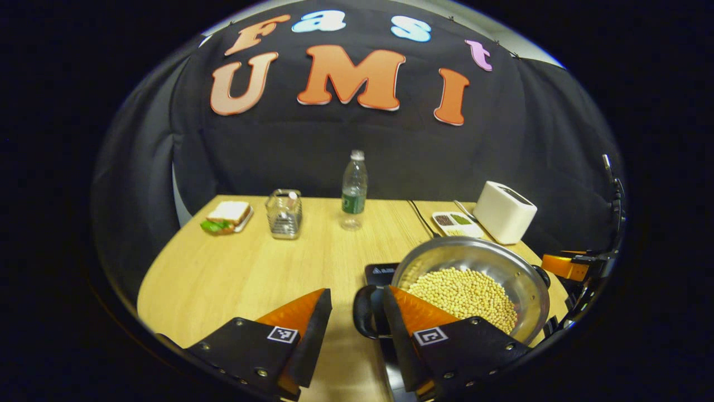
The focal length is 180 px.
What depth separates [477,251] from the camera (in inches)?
10.07

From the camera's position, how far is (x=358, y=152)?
0.402 meters

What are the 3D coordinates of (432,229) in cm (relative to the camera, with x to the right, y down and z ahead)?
(23.2, 8.8, 50.9)

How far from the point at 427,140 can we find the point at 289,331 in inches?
29.85

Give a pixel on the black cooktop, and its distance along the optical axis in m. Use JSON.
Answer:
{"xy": [379, 273], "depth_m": 0.283}

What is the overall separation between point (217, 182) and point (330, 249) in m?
0.730

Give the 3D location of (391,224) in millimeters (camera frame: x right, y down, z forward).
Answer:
(104, 69, 525)

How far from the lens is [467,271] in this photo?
0.258 metres

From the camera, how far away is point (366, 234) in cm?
47.2

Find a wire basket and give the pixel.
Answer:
(284, 213)

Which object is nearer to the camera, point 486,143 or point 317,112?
point 317,112

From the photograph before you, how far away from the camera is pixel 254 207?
1.774ft

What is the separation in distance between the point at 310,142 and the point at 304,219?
1.057 feet

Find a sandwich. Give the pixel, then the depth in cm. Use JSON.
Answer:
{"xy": [227, 216], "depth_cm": 39.5}

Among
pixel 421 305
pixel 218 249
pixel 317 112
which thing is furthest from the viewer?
pixel 317 112

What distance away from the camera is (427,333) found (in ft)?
0.211

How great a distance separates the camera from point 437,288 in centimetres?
22.8

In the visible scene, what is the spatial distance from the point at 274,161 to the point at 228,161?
0.235 meters

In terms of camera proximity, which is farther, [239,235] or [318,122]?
[318,122]

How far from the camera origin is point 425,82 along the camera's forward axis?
1.653 ft
